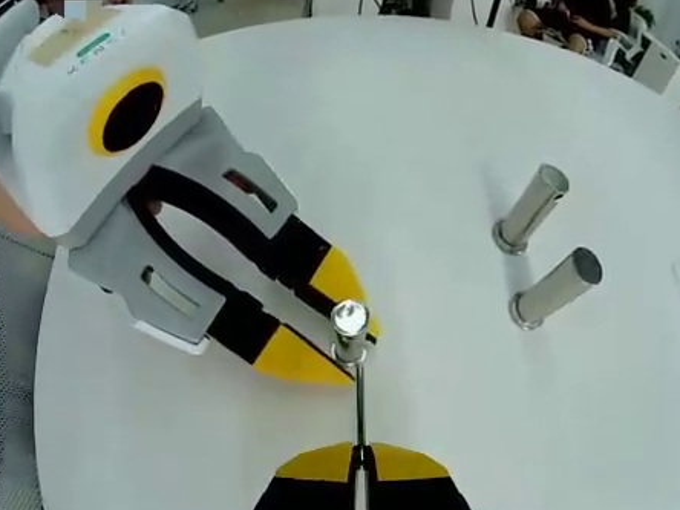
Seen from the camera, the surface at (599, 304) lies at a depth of 6.8 in.
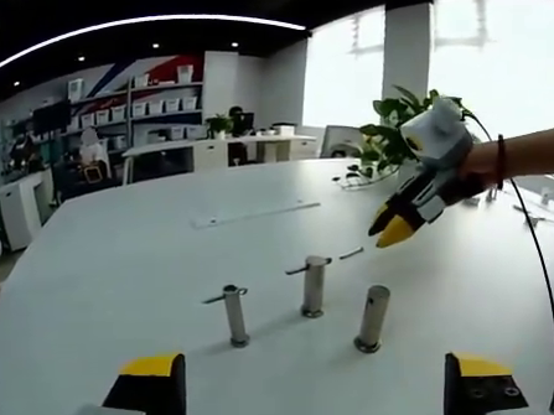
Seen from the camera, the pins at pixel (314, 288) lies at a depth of 9.8 in.
